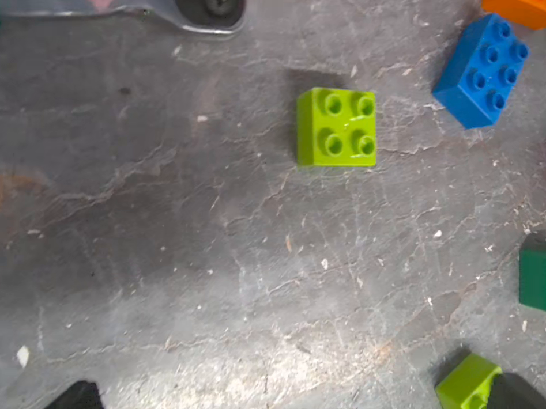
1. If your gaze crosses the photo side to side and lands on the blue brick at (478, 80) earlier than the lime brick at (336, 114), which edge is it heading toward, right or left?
left
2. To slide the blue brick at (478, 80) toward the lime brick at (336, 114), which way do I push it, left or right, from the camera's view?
left
